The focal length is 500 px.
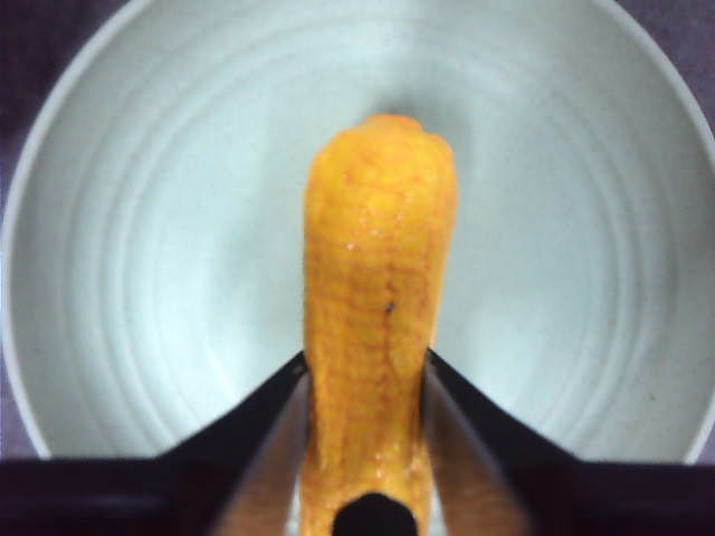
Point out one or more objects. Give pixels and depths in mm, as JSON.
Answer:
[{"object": "corn", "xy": [380, 280], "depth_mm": 110}, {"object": "plate", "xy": [169, 247], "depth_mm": 150}]

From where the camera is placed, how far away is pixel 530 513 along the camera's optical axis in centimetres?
6.9

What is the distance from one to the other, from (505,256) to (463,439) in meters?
0.08

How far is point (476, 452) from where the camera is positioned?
8.7cm

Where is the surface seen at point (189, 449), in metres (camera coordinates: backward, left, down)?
(-0.083, 0.029, 0.030)

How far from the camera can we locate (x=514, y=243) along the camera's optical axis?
0.522ft

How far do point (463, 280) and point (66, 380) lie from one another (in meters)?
0.12

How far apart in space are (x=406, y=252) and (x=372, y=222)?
0.01 meters

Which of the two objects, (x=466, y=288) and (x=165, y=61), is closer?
(x=165, y=61)

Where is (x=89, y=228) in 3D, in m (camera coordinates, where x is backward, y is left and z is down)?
(-0.140, 0.076, -0.011)

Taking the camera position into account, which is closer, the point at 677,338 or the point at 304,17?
the point at 304,17

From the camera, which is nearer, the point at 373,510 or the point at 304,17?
the point at 373,510

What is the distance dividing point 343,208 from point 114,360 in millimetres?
89

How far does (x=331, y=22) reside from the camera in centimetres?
13.6

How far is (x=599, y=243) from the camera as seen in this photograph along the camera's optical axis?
15.9cm

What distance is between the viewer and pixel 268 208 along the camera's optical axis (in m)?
0.15

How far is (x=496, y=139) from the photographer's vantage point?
0.502 ft

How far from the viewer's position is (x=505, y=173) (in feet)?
0.51
